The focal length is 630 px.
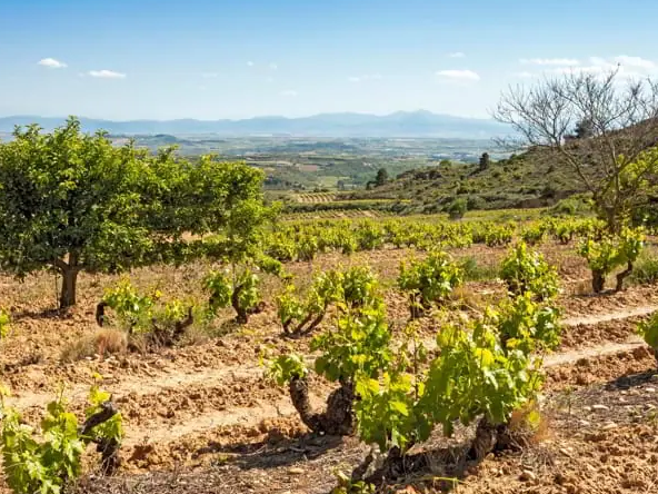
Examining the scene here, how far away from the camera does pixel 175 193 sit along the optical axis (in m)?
15.3

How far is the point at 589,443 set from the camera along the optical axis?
16.9ft

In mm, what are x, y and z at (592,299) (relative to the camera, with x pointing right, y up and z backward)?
(4809, -965, -11226)

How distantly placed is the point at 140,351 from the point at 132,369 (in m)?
0.84

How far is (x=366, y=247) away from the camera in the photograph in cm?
2603

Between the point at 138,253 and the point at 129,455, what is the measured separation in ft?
29.4

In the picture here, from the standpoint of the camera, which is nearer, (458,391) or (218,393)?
(458,391)

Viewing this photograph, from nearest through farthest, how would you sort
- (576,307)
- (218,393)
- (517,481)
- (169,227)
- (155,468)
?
(517,481) → (155,468) → (218,393) → (576,307) → (169,227)

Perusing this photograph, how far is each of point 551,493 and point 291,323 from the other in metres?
6.45

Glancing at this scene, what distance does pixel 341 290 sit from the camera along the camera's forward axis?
31.9ft

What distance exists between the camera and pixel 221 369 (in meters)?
8.27

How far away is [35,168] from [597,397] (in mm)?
11030

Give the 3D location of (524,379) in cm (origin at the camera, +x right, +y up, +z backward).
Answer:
(148, -101, -472)

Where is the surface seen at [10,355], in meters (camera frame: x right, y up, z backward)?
(-4.52, -1.54, -9.33)

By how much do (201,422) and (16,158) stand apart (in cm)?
841

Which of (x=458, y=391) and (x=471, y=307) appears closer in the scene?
(x=458, y=391)

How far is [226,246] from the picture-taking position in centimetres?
1606

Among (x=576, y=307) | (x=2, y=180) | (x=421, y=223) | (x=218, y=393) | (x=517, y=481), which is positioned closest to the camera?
(x=517, y=481)

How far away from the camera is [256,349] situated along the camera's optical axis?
29.6 ft

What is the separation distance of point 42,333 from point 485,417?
851 cm

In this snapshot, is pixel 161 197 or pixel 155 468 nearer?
pixel 155 468

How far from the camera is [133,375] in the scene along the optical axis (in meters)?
8.16

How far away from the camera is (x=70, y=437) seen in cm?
477
